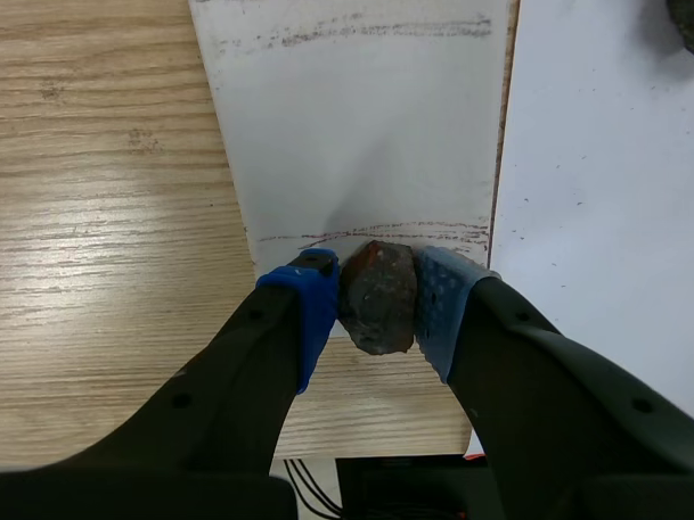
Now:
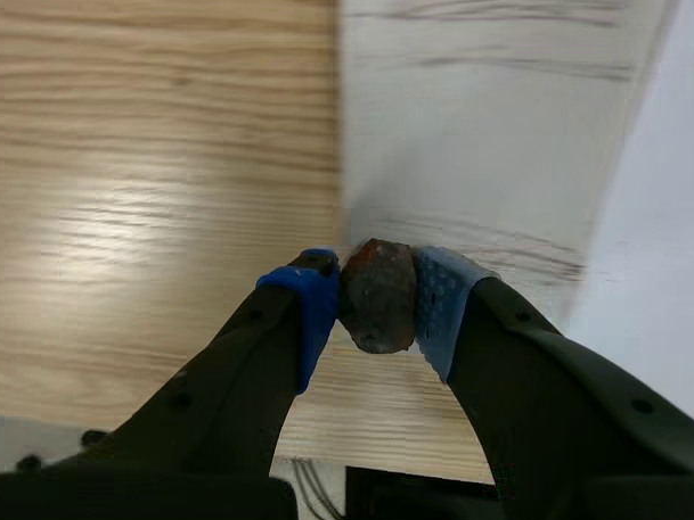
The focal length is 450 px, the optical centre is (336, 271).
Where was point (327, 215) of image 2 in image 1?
[230, 212]
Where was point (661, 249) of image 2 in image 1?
[565, 202]
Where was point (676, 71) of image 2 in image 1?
[540, 21]
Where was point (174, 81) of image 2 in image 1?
[42, 93]
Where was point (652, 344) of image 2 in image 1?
[577, 298]
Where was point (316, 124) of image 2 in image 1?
[198, 120]
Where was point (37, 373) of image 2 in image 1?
out of view
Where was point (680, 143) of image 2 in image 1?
[560, 93]
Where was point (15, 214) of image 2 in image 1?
out of view
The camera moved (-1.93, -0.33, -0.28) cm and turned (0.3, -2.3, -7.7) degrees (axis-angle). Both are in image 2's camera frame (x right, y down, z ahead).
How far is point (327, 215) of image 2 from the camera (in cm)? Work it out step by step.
In image 1: (230, 212)
Lens distortion: small
Without the rotation = (230, 212) rotated by (-0.3, 2.3, 7.7) degrees = (258, 203)
Parallax in x = 258 - 327 = -69 px
Pixels from centre = 258 - 336 = -78 px
Depth = (focal length × move right - pixels from centre × move ahead) / parallax = (450 × (-1.93) - (-78) × (-0.28)) / (-69) = (-868.5 - 21.84) / (-69) = -890.34 / (-69) = 12.9 cm
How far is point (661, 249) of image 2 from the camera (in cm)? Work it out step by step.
In image 1: (565, 202)
Lens distortion: small
Without the rotation = (565, 202) rotated by (-0.3, 2.3, 7.7) degrees = (595, 236)
Parallax in x = 595 - 661 = -66 px
Pixels from centre = 595 - 336 = 259 px
Depth = (focal length × move right - pixels from centre × move ahead) / parallax = (450 × (-1.93) - 259 × (-0.28)) / (-66) = (-868.5 - (-72.52)) / (-66) = -795.98 / (-66) = 12.1 cm
